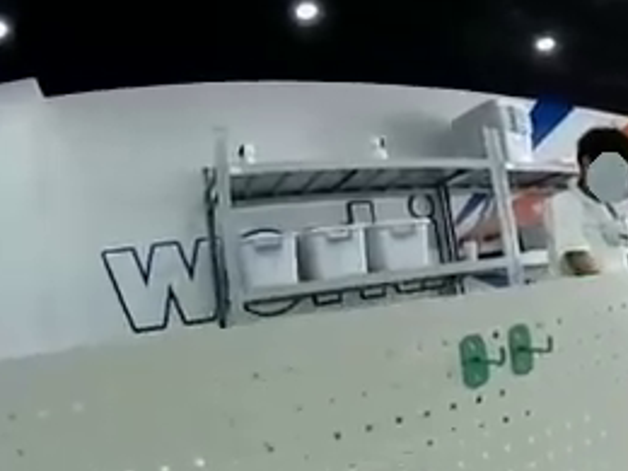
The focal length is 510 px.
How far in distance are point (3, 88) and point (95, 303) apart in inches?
53.41

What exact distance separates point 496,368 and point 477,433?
2.32 inches

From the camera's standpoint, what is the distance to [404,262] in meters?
2.460

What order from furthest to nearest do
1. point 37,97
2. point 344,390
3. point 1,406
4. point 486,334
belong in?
point 37,97
point 486,334
point 344,390
point 1,406

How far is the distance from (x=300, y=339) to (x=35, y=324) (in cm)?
251.3

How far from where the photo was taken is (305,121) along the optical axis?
308.8 cm

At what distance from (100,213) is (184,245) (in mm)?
508

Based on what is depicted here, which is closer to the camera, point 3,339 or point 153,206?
point 3,339

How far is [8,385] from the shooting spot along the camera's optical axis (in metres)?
0.295

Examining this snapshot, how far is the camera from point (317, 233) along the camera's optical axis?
2381 millimetres

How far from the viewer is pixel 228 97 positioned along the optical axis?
9.726 feet

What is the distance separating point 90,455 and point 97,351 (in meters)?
0.072

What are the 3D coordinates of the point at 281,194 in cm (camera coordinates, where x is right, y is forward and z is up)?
(-18.4, 285.5, 23.1)

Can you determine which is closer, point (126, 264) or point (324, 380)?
point (324, 380)

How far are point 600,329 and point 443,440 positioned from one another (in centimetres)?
21.2

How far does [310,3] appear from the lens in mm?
2561

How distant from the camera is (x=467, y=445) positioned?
0.385m

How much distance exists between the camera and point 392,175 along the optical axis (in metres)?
2.832

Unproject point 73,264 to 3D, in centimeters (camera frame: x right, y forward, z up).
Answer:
(-128.8, 251.2, -11.7)

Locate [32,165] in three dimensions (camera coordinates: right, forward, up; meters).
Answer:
(-1.524, 2.447, 0.417)

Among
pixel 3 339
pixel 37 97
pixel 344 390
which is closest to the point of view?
pixel 344 390

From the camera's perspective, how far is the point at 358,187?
298.5 cm
